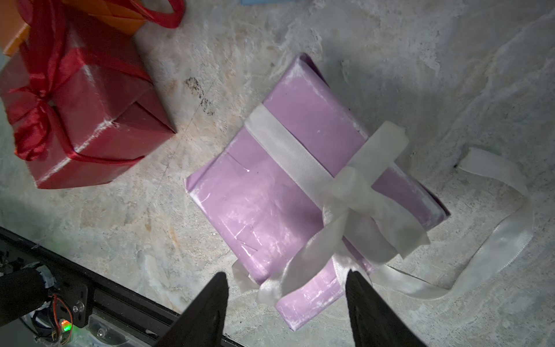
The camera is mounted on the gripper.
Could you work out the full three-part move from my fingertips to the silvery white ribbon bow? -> Right: 1.6 inches, up: 0.7 inches, forward: 1.7 inches.
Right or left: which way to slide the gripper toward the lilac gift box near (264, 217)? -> Left.
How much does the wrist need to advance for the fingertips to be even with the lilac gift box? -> 2.2 inches.
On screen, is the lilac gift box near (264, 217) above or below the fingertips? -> Above.
